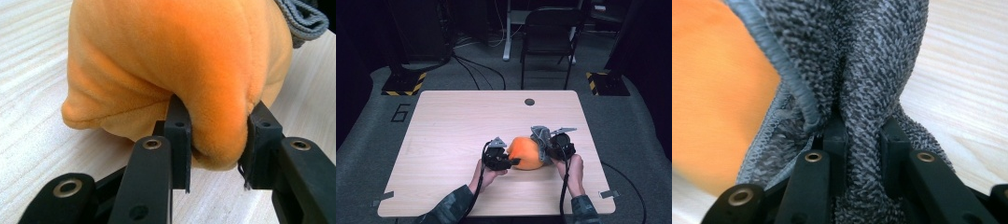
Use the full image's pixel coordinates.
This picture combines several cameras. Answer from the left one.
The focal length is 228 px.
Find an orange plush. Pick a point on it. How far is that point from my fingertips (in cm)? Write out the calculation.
Where the fingertips would meet: pixel (212, 113), depth ≈ 11.4 cm
Orange plush: pixel (181, 51), depth ≈ 7.3 cm
Forward = object depth - fingertip depth = 7.3 - 11.4 = -4.1 cm
Right of the fingertips ≈ -1.3 cm
Down from the fingertips ≈ -2.2 cm
Total distance = √(forward² + right² + down²) = √((-4.1)² + (-1.3)² + (-2.2)²) = 4.8 cm
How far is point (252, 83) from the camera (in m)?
0.081
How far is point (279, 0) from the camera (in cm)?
14.4
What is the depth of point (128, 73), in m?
0.088
